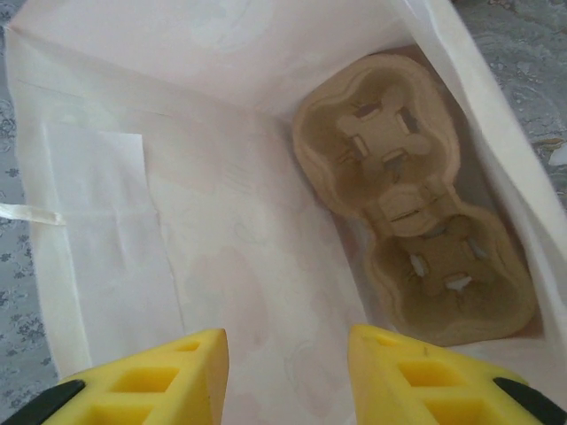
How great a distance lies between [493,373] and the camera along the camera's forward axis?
6.5 cm

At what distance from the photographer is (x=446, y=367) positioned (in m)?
0.069

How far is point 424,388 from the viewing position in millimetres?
61

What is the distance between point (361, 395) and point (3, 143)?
54.1cm

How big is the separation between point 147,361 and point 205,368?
0.012 metres

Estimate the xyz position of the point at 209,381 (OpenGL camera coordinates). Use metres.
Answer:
(-0.016, -0.037, -0.075)

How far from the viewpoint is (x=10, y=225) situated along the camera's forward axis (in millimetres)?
464

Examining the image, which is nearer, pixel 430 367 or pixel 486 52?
pixel 430 367

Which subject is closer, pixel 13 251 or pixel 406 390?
pixel 406 390

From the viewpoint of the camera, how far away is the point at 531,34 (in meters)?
0.261

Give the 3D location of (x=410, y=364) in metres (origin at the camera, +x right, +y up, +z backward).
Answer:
(0.026, -0.031, -0.071)

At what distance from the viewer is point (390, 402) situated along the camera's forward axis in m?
0.060

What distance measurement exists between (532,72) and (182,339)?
310 millimetres

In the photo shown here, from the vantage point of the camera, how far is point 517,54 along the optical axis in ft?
0.872

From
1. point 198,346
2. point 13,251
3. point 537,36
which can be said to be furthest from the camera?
point 13,251

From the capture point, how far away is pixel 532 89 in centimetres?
26.0

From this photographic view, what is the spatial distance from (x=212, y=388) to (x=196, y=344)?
0.010 meters
